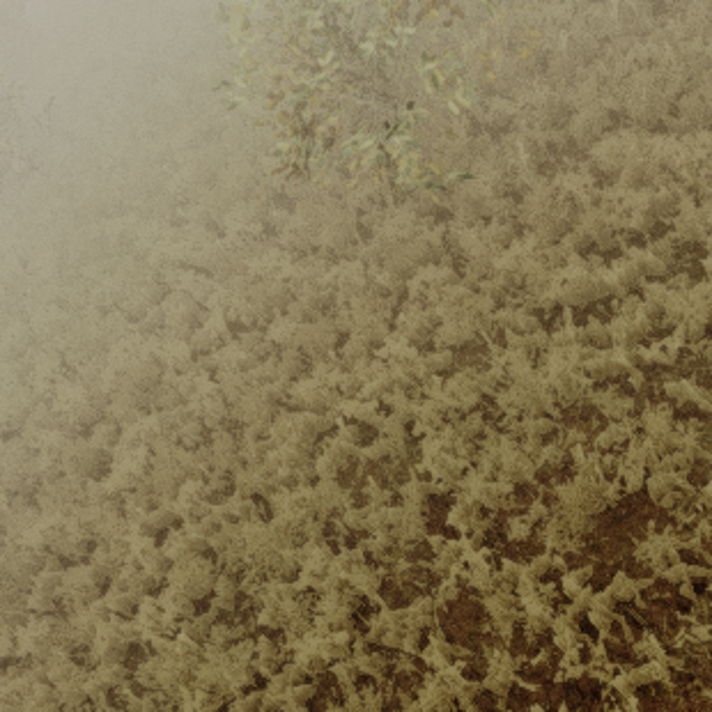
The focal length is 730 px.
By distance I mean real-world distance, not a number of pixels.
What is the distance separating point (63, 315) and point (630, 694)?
31.6 feet

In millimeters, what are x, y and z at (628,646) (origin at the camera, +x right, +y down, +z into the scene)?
(1935, 2066, 5775)

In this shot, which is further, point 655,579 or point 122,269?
point 122,269

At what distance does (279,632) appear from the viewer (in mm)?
7173

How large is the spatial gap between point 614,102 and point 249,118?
6387 millimetres

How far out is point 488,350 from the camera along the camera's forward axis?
7798 mm

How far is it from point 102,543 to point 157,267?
454 cm

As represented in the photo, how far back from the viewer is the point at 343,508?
7.59 metres

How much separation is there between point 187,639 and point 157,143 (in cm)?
955

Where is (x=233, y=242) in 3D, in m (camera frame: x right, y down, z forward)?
(-1.89, -1.75, 10.90)

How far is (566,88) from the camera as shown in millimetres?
9045

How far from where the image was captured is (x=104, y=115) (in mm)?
15474

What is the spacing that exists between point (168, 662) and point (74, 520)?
7.66 feet

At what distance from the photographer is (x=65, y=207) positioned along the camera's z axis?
1422 centimetres

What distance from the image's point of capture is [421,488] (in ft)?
23.4

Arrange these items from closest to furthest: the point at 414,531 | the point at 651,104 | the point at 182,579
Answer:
the point at 414,531, the point at 182,579, the point at 651,104

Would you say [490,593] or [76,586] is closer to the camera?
[490,593]

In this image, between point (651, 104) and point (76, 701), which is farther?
point (651, 104)

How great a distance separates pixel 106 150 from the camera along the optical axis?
14230 mm

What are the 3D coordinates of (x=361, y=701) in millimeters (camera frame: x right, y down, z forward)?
(9, 2672, 6096)

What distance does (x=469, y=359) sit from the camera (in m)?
7.85

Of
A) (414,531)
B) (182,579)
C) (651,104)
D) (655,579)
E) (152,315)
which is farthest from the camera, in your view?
(152,315)

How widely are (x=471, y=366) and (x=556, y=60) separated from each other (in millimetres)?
4409
